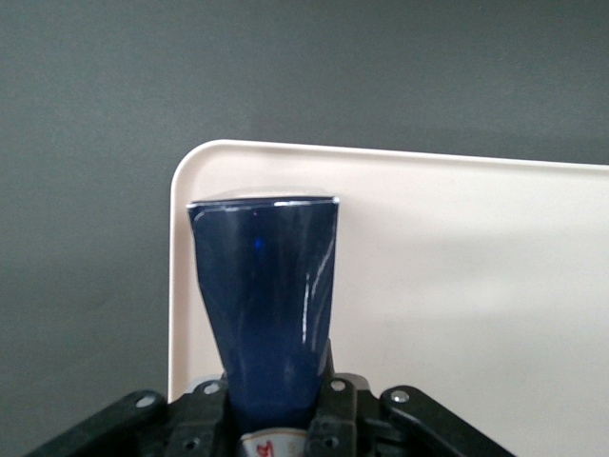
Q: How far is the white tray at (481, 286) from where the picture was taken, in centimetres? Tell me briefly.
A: Somewhere near 25.4 cm.
